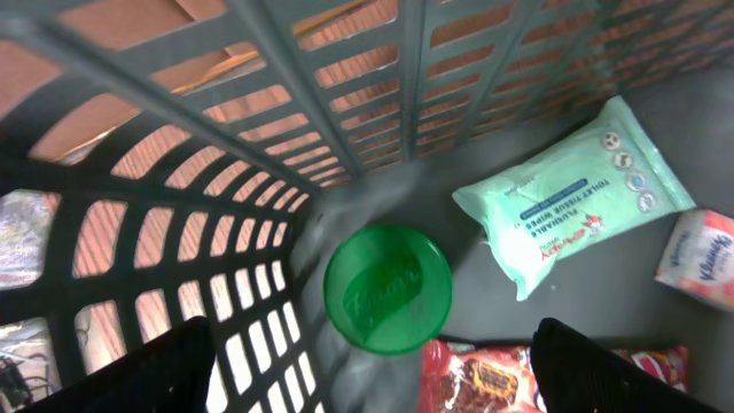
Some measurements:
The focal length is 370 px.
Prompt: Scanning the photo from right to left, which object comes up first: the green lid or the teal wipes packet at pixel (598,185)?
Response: the teal wipes packet

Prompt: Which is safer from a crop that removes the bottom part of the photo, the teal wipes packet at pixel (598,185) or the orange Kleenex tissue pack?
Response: the teal wipes packet

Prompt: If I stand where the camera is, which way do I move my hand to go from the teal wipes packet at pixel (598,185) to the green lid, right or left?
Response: left

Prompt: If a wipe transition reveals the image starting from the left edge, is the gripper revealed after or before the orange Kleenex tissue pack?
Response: before

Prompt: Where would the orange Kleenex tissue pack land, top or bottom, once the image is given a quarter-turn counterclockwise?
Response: top

